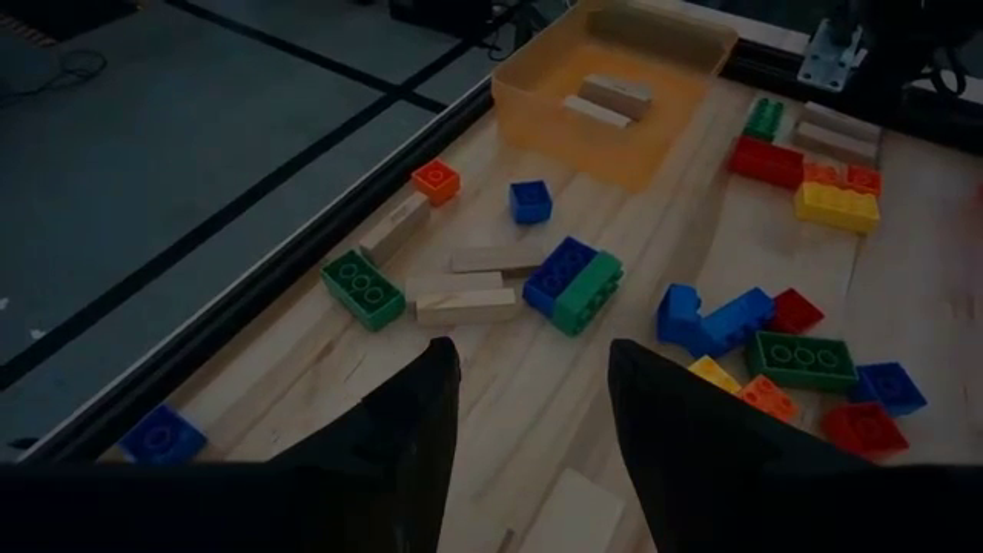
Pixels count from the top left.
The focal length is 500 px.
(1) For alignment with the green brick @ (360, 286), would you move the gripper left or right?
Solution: left
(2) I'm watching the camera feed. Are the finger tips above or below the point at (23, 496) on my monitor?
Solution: above
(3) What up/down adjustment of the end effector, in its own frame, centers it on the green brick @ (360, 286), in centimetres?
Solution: down by 7.9 centimetres
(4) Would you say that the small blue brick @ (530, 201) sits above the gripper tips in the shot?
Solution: yes
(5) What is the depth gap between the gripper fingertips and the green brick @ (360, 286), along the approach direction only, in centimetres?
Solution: 26.0 centimetres
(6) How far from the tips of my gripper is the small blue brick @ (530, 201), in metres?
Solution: 0.338 metres
